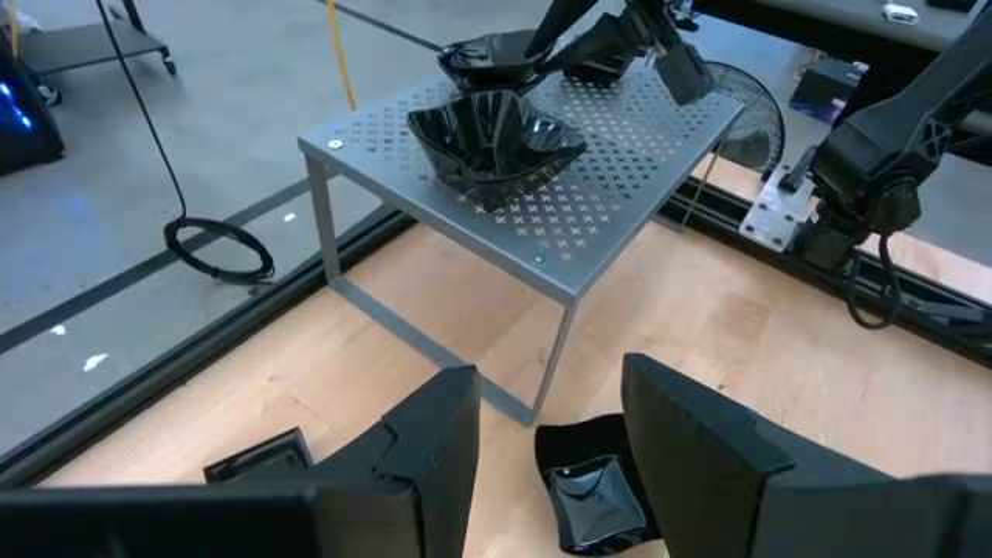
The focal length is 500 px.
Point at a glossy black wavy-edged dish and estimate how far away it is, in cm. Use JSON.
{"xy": [484, 62], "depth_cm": 37.9}
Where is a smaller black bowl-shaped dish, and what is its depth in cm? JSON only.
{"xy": [501, 148], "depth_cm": 35.9}
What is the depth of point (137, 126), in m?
2.08
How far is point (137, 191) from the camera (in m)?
1.80
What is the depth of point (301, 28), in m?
2.93
